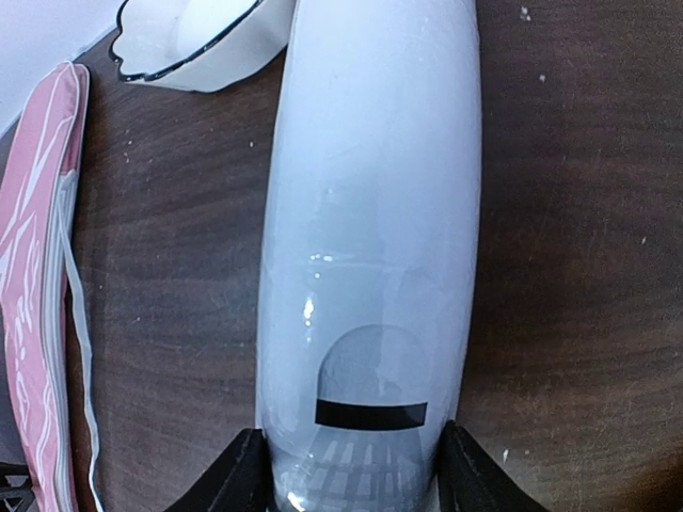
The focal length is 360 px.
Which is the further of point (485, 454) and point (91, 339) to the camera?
point (91, 339)

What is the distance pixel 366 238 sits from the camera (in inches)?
2.98

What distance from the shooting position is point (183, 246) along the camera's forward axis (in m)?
0.178

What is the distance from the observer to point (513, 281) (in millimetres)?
122

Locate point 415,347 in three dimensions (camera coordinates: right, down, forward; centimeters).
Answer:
(1.5, 2.0, 7.6)

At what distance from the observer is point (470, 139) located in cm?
8.3

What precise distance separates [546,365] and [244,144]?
6.47 inches

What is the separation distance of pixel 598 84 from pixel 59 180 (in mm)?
335

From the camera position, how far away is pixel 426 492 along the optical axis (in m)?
0.079

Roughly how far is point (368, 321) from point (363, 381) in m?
0.013

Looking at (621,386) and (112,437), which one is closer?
(621,386)

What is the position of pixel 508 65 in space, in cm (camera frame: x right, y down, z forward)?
(6.7, -7.8, 12.6)

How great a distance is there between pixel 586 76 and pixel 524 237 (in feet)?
0.248

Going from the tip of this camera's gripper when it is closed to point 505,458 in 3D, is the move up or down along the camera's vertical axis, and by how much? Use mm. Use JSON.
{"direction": "down", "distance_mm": 25}

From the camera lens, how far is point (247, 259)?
16.2 centimetres

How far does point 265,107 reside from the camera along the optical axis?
6.52 inches

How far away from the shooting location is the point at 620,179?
0.108 meters

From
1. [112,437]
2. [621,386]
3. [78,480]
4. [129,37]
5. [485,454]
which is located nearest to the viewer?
[485,454]

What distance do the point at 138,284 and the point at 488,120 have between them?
20.3cm

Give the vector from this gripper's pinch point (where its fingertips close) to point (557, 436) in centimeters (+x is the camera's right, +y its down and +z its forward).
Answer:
(7.9, 1.5, 1.8)

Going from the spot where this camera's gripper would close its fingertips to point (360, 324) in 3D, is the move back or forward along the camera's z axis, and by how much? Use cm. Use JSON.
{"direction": "back", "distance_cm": 1.7}

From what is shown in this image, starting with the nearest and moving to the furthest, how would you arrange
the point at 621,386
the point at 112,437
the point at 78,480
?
1. the point at 621,386
2. the point at 112,437
3. the point at 78,480

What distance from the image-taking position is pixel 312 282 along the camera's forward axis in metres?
0.078

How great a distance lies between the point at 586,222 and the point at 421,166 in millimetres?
81

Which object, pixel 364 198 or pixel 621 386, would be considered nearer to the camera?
pixel 364 198

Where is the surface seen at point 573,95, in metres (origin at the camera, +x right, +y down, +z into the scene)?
(0.091, -0.064, 0.116)

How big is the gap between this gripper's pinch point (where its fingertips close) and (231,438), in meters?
0.099
